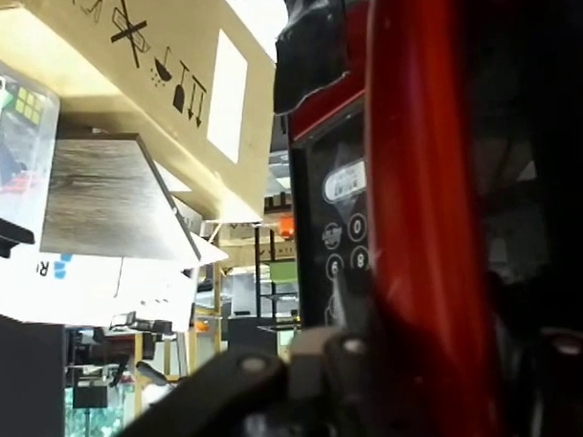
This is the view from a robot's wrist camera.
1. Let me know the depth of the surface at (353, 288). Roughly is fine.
approximately 6 inches
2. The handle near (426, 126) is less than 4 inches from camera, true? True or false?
false
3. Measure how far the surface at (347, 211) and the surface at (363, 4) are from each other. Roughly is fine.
approximately 3 inches
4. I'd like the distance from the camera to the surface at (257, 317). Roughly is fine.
approximately 154 inches
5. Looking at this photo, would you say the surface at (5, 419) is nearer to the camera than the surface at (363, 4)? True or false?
false
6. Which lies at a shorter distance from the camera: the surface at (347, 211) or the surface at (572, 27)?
the surface at (572, 27)
